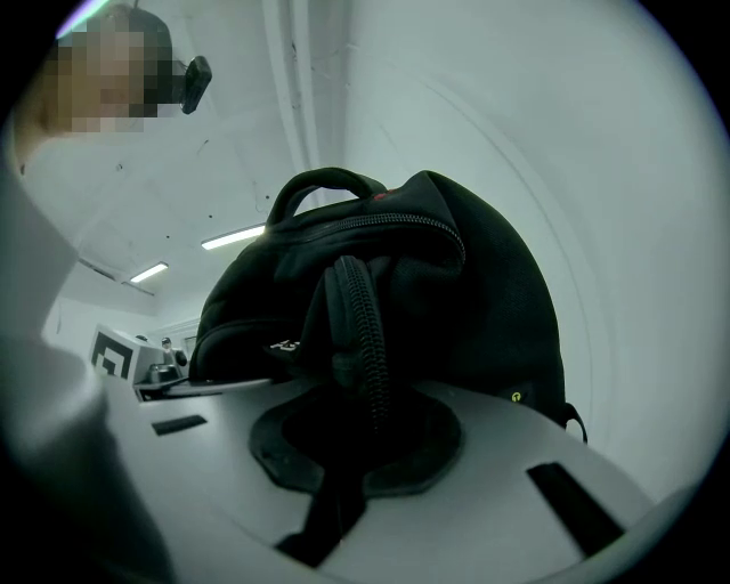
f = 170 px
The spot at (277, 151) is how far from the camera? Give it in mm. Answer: 1612 mm.
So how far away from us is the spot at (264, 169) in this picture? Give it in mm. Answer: 1780 mm.
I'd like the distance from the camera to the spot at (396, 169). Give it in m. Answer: 0.624 m.
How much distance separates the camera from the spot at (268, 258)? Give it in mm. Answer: 127 mm.
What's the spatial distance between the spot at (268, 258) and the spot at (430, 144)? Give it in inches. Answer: 21.3 in.
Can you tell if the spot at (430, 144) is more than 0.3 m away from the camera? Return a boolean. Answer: True
